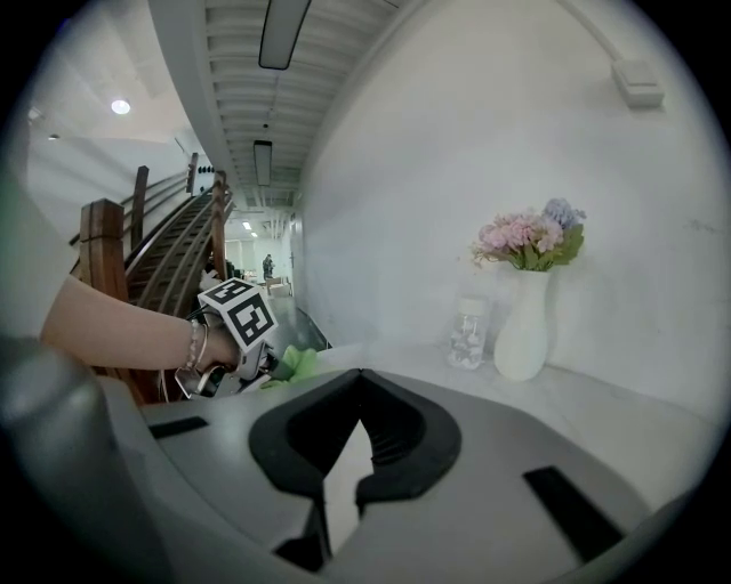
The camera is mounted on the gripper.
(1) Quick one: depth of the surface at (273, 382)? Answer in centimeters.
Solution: Around 24.3 centimeters.
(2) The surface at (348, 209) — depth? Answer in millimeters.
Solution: Around 1058 millimeters.
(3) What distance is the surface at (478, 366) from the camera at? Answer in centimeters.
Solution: Around 29.4 centimeters.
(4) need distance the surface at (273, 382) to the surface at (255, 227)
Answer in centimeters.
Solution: Around 428.9 centimeters.
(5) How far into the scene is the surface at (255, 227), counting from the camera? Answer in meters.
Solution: Around 3.510 meters.
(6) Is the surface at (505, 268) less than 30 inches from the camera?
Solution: Yes.
